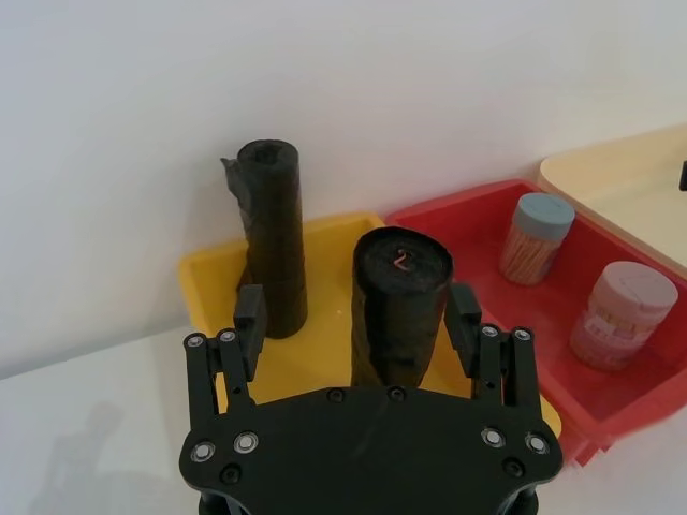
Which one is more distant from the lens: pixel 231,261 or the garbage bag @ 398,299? pixel 231,261
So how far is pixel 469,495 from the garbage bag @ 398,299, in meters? 0.095 meters
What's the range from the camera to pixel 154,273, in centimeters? 34.0 centimeters
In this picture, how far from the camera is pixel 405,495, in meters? 0.094 meters
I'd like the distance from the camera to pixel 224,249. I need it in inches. 13.8 inches
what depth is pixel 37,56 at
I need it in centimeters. 21.9 centimeters
